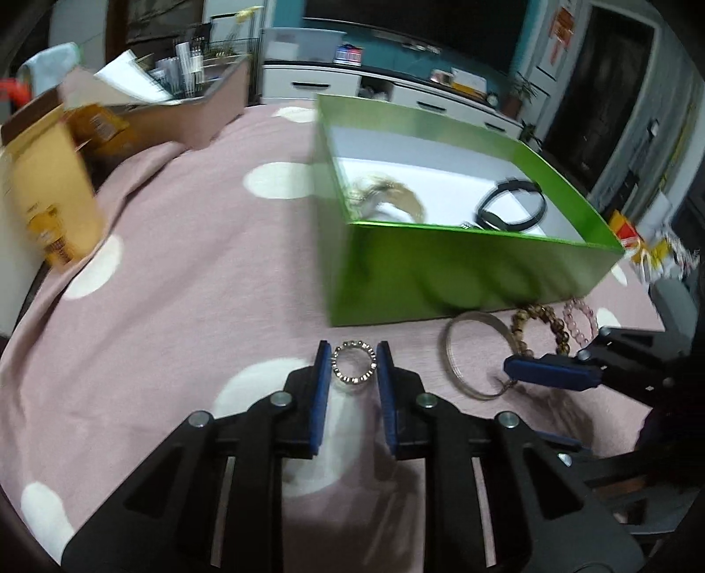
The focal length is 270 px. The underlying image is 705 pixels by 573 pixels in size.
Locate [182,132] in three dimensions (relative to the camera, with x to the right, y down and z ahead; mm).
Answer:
(-197, -171, 234)

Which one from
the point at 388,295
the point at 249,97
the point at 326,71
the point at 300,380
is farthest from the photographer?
the point at 249,97

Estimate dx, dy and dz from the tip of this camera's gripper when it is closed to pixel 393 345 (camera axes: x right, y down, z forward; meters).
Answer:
(0.023, 0.002, 0.016)

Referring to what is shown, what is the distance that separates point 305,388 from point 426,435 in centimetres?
4.3

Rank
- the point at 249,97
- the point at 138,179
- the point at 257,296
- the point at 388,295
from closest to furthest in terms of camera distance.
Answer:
the point at 388,295 < the point at 257,296 < the point at 138,179 < the point at 249,97

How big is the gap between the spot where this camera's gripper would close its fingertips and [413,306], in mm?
41

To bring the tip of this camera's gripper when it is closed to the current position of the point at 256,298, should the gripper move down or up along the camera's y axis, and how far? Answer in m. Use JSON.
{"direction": "up", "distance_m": 0.024}

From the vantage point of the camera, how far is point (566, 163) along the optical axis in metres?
1.961

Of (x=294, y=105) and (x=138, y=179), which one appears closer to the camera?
(x=138, y=179)

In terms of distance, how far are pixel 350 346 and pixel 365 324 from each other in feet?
0.071

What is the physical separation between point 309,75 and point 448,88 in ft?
3.242

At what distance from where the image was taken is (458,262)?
118 mm

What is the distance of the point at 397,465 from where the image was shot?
0.342 ft

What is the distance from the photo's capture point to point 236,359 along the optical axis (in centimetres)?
12.4

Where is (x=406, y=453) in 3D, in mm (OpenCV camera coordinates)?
(15, 50, 65)

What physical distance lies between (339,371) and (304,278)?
6.4 cm

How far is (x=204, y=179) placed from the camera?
8.50 inches

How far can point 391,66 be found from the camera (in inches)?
60.65

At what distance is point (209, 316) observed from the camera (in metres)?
0.135

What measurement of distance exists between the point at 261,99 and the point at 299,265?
1.722m

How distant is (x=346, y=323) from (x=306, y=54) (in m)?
1.759

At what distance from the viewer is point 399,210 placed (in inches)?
8.48

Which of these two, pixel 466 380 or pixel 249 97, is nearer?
pixel 466 380

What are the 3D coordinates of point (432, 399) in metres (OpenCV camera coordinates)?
(0.026, 0.038, 0.078)

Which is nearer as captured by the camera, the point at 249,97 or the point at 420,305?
the point at 420,305

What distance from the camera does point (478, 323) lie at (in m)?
0.167

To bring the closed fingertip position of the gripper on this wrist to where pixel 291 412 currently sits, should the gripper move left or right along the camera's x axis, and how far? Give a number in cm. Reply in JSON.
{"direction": "left", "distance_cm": 1.9}
